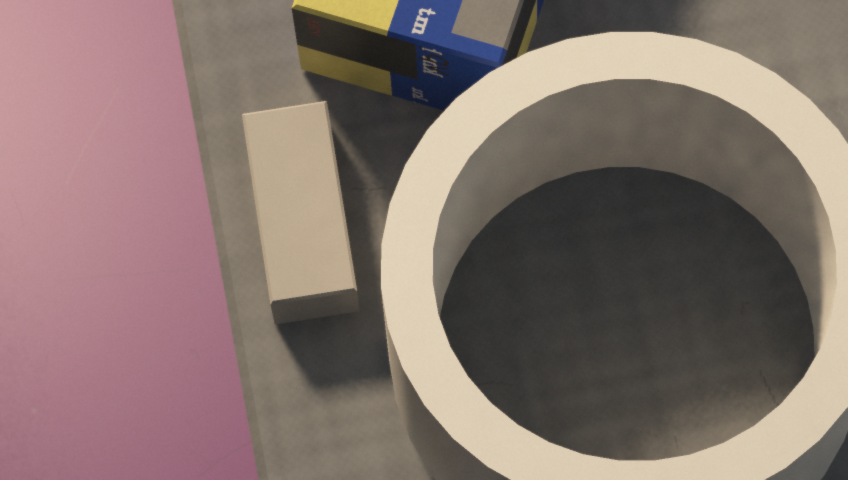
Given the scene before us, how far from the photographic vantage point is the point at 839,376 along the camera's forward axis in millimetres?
616

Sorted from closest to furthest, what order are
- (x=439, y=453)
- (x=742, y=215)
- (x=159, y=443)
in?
(x=439, y=453), (x=742, y=215), (x=159, y=443)

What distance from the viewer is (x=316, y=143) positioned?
2.199 ft

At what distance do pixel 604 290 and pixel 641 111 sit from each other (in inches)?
1.64

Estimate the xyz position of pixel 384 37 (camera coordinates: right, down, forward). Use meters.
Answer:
(-0.008, -0.040, 0.658)

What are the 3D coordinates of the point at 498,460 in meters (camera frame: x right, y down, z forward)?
(0.014, 0.041, 0.612)

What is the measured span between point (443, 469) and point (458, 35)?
86 mm

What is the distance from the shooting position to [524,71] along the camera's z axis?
2.092 feet

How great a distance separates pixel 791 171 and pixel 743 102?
1.7cm

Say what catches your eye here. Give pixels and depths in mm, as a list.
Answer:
- block (300, 212): 665 mm

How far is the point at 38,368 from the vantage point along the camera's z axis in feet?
5.141

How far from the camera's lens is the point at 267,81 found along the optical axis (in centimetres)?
69.0

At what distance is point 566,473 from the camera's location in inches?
24.05

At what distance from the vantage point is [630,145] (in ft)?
2.198

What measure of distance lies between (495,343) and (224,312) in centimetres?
91.1

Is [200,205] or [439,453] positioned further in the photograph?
[200,205]

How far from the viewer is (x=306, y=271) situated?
0.661 meters

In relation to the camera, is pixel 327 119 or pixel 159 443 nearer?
pixel 327 119
